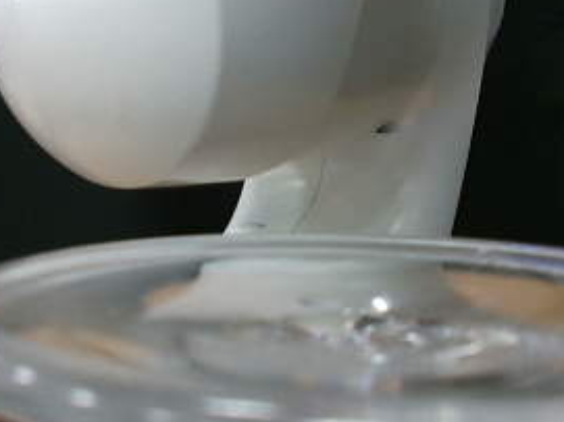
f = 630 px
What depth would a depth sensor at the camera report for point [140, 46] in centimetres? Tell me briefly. Approximately 16.5 centimetres.
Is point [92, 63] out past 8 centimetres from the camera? yes
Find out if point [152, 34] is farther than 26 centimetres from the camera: no
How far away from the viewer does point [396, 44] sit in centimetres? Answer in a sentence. It's roughly 22.4 centimetres from the lens.
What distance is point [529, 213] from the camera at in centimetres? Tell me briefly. 72.2 centimetres.
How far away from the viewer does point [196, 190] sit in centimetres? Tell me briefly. About 58.5 centimetres.
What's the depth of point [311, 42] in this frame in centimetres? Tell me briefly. Maybe 18.1 centimetres.
